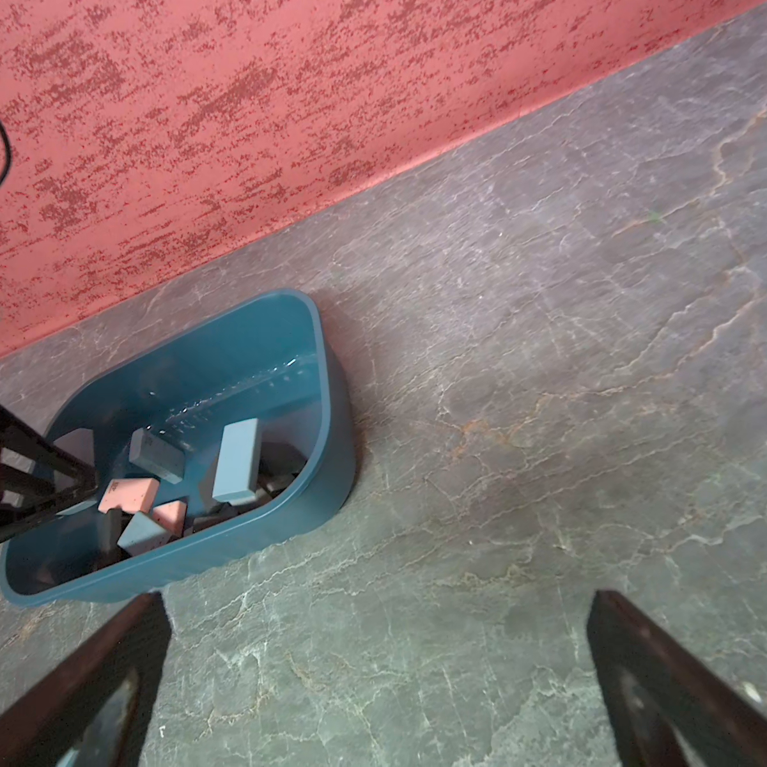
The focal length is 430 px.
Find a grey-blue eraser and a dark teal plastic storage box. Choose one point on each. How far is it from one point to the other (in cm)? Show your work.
Grey-blue eraser: at (240, 435), depth ≈ 26.9 cm
Dark teal plastic storage box: at (253, 363), depth ≈ 35.9 cm
Difference across the image ≈ 4.8 cm
Depth difference = 35.9 − 26.9 = 9.0 cm
Total distance = √(difference across the image² + depth difference²) = √(4.8² + 9.0²) = 10.2 cm
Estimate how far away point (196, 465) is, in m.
0.35
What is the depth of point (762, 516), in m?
0.20
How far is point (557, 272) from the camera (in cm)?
31.0
